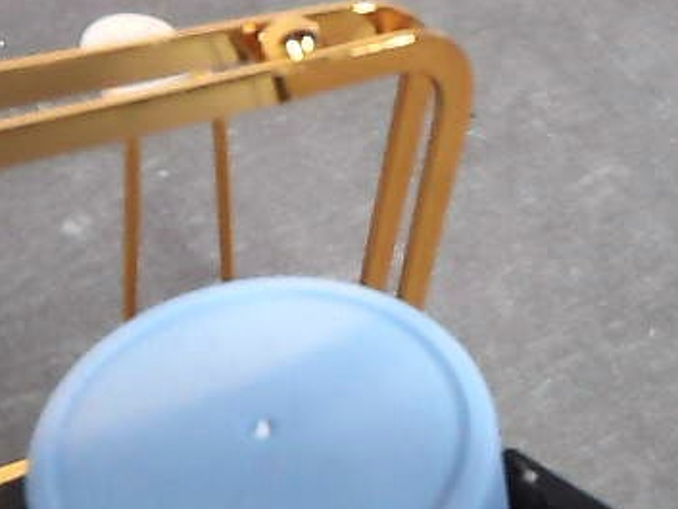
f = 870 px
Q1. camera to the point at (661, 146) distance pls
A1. Around 423 mm

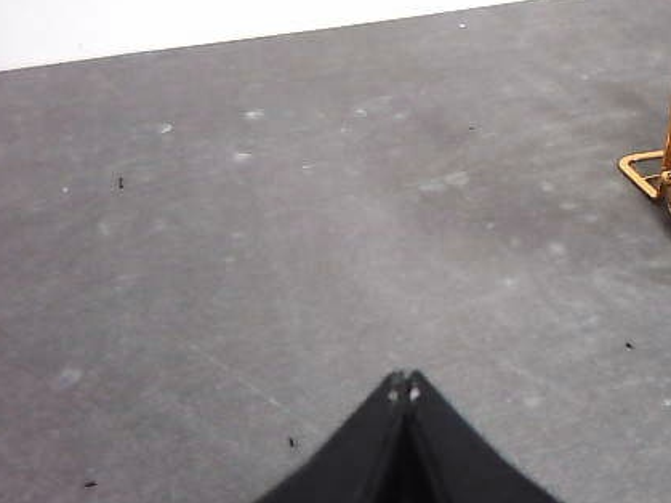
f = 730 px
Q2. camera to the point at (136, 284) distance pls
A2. Around 389 mm

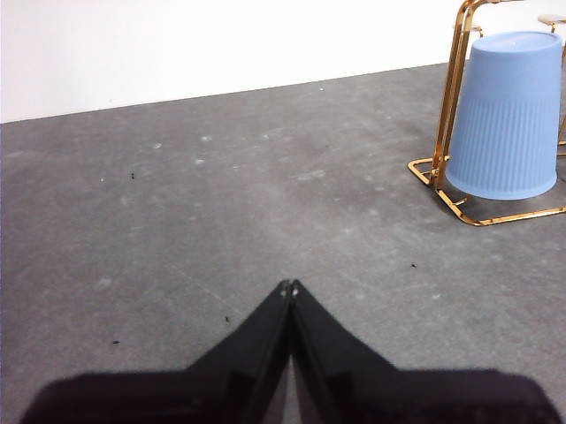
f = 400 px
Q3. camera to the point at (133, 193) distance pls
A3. Around 439 mm

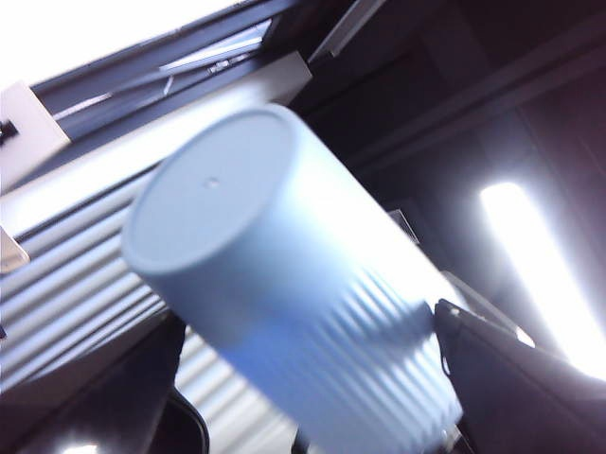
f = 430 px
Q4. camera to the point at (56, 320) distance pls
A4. Around 1416 mm

